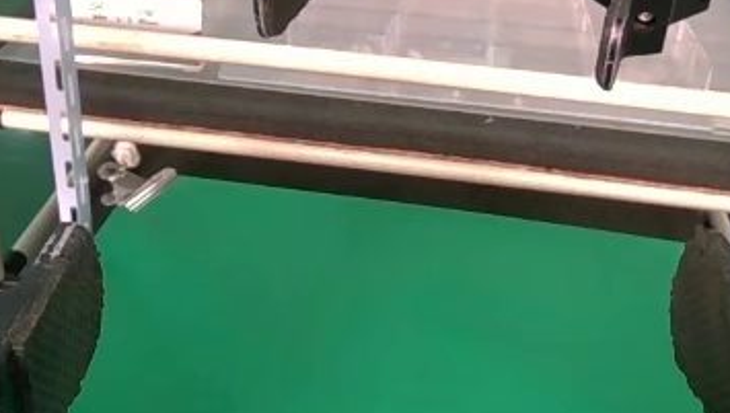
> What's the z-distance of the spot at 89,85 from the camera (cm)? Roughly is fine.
103 centimetres, roughly.
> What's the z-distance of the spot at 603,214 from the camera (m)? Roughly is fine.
It's roughly 1.05 metres from the lens.
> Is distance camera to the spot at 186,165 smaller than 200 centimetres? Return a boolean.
true
